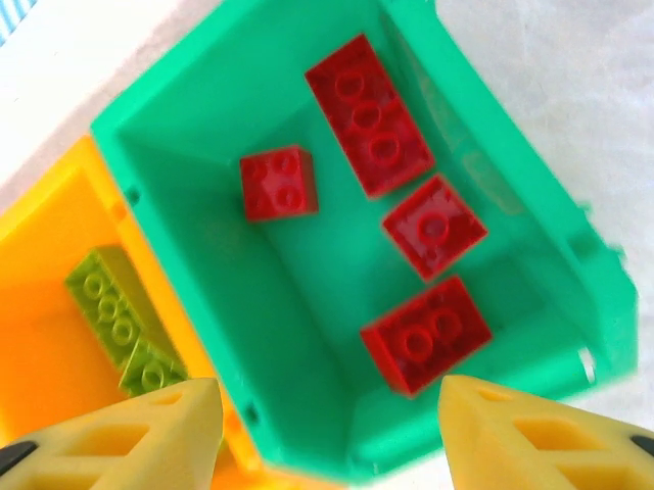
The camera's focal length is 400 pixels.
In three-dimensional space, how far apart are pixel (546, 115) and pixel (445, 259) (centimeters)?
7.8 centimeters
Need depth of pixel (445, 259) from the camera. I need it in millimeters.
165 millimeters
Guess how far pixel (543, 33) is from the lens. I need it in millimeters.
172 millimeters
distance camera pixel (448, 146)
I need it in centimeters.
16.5 centimeters
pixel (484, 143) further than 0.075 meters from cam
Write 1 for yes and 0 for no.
1
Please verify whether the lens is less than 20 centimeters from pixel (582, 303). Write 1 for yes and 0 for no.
1
